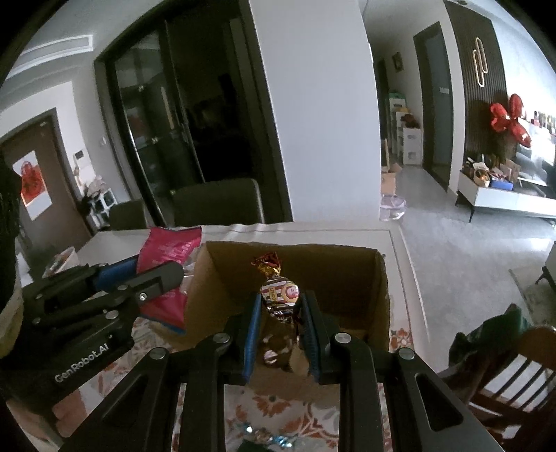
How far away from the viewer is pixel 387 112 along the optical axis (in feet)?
9.552

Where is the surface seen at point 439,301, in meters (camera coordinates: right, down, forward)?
(0.968, 0.383, 1.008)

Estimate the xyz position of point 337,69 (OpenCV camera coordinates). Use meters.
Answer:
(0.297, -0.905, 0.848)

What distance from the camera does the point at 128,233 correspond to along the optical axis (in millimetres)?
780

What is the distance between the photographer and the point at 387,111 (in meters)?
2.915

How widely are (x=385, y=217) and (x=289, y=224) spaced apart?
1.160 metres

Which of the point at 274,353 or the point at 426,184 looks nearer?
the point at 274,353

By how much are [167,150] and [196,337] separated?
1.717m

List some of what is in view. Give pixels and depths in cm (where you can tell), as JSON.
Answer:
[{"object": "wooden chair", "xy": [514, 379]}, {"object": "open brown cardboard box", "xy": [347, 268], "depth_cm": 24.2}, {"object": "wrapped candy", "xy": [279, 293], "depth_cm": 11.8}, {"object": "red packet", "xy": [166, 250], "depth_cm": 13.5}]

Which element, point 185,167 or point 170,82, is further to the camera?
point 185,167

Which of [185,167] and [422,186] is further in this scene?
[422,186]

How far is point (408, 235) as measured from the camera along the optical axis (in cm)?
154.0

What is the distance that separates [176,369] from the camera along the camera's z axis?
61 mm

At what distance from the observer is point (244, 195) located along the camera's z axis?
64.7cm

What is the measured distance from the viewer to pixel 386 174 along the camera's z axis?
1513mm

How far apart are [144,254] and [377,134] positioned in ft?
4.125

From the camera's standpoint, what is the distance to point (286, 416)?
21.0 centimetres

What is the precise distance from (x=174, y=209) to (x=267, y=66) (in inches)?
36.16
